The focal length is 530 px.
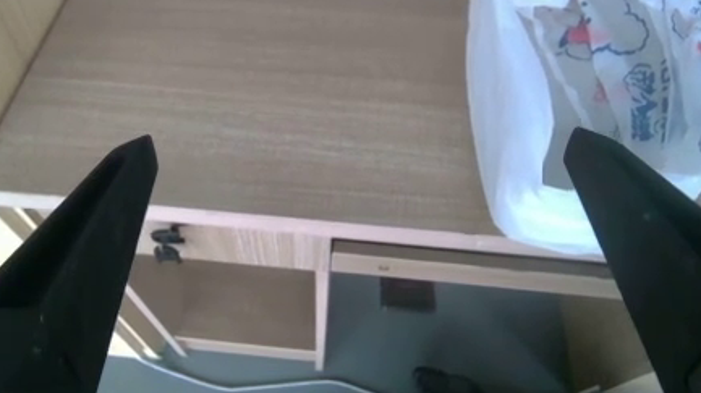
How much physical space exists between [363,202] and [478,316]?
31.00 inches

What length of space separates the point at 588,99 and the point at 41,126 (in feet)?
1.656

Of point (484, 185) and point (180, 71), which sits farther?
point (180, 71)

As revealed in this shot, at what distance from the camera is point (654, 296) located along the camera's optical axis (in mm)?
103

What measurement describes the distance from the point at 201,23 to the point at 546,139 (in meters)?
0.360

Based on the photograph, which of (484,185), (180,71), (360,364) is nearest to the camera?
(484,185)

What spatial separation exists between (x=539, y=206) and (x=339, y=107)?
20.7cm

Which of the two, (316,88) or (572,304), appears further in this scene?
(572,304)

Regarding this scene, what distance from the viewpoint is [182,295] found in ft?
3.140

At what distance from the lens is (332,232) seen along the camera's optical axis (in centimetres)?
44.4

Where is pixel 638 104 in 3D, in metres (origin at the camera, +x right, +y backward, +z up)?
(0.260, -0.505, 0.085)

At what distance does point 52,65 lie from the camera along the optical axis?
1.616ft

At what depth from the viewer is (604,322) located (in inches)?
38.02

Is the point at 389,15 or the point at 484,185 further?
the point at 389,15

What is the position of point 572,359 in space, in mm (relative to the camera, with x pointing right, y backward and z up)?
(424, -1088, -315)

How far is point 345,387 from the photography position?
3.468 feet

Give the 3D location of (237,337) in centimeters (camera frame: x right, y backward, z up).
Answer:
(-20.7, -95.6, -25.2)

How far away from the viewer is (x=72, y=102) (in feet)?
1.547

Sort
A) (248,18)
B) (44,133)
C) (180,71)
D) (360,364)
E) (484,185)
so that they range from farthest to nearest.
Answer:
(360,364)
(248,18)
(180,71)
(44,133)
(484,185)

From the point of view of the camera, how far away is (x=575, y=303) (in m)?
1.095

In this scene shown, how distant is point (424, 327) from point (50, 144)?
855 mm

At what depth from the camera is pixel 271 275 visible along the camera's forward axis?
1.018 meters

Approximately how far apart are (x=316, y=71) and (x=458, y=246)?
0.698ft
